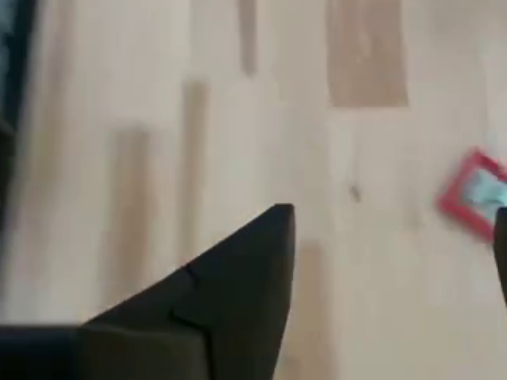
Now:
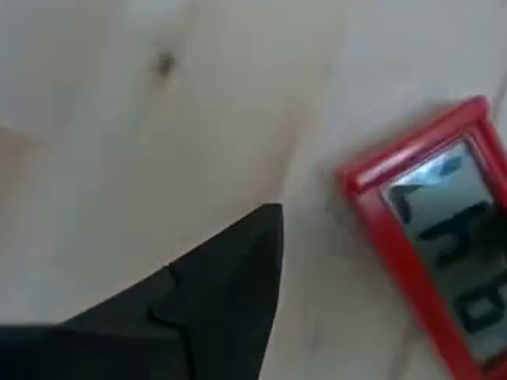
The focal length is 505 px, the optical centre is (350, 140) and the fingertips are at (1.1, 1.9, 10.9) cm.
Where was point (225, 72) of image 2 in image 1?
[377, 182]
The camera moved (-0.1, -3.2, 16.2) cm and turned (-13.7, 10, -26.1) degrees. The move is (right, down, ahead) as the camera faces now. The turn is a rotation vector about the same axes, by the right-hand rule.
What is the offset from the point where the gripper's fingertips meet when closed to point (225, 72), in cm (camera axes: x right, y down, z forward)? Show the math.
Same point in image 1: (377, 182)
Lens distortion: small
Corrected for the turn = (377, 182) rotated by (13.7, -10, 26.1) degrees = (297, 52)
Shift in x = 297 − 225 = 72 px
Pixels from centre = 297 − 350 = -53 px
Depth = (focal length × move right − pixels from centre × move ahead) / shift = (505 × (-0.1) − (-53) × 16.2) / 72 = (-50.5 − (-858.6)) / 72 = 808.1 / 72 = 11.2 cm
Right of the camera = (x − centre x) × depth / focal length = (225 − 350) × 11.2 / 505 = -2.8 cm
Down from the camera = (y − centre y) × depth / focal length = (72 − 140) × 11.2 / 505 = -1.5 cm
From the fingertips = (right, down, depth) − fingertips = (-2.8, -1.5, 11.2) − (1.1, 1.9, 10.9) = (-3.9, -3.4, 0.3) cm
Would closing now pinch that exact spot? no
